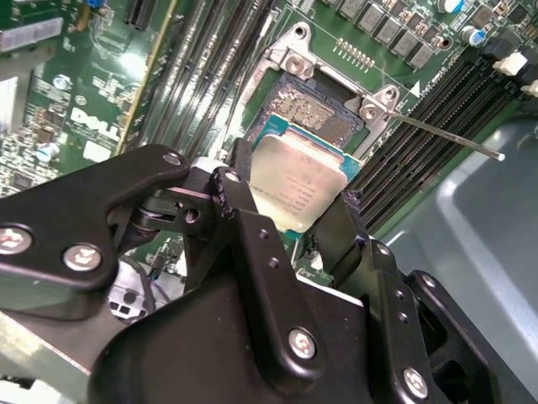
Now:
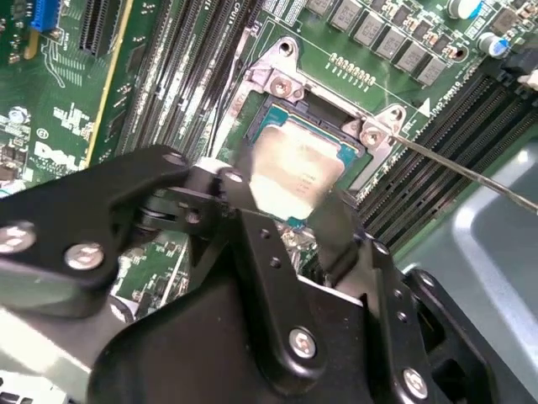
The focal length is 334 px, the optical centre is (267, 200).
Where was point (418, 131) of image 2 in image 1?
[409, 110]
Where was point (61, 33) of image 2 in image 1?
[108, 10]
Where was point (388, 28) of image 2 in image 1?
[387, 18]
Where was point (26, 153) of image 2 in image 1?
[63, 118]
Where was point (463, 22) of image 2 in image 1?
[449, 15]
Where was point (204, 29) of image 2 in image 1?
[233, 12]
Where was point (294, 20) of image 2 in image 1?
[309, 8]
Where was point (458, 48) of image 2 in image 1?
[444, 38]
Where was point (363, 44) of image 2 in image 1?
[366, 30]
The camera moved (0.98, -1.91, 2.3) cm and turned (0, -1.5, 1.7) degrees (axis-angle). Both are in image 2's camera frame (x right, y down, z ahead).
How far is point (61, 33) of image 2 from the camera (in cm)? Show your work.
Match in image 1: (108, 10)
Lens distortion: small
With the camera's turn undone = (108, 10) rotated by (0, 1.5, -1.7) degrees = (113, 17)
Parallax in x = 113 - 61 = 52 px
Pixels from centre = 113 - 267 = -154 px
Depth = (focal length * move right - pixels from centre * move ahead) / parallax = (334 * 0.98 - (-154) * 2.3) / 52 = (327.32 - (-354.2)) / 52 = 681.52 / 52 = 13.1 cm
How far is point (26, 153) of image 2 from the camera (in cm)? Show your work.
Match in image 1: (63, 118)
Lens distortion: small
With the camera's turn undone = (63, 118) rotated by (0, 1.5, -1.7) degrees = (73, 125)
Parallax in x = 73 - 26 = 47 px
Pixels from centre = 73 - 267 = -194 px
Depth = (focal length * move right - pixels from centre * move ahead) / parallax = (334 * 0.98 - (-194) * 2.3) / 47 = (327.32 - (-446.2)) / 47 = 773.52 / 47 = 16.5 cm
